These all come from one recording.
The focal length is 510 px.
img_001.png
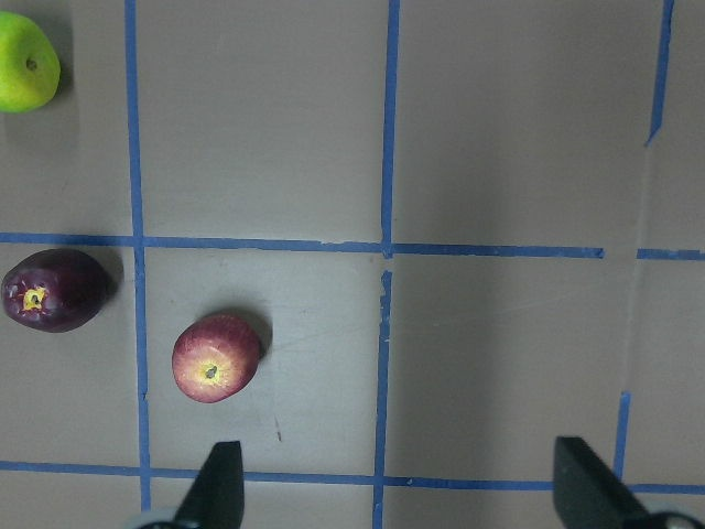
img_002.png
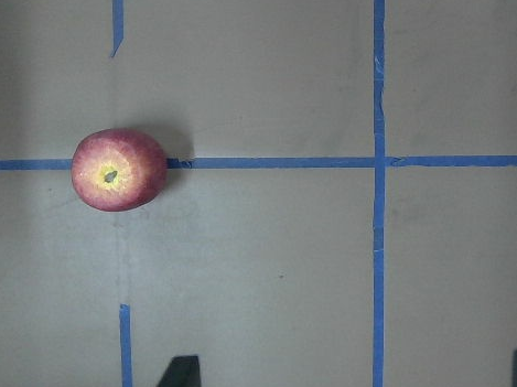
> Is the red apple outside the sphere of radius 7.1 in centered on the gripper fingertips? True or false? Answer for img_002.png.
True
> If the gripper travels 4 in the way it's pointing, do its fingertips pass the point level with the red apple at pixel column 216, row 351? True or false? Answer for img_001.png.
False
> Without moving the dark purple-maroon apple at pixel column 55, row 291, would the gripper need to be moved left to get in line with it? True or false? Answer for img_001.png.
True
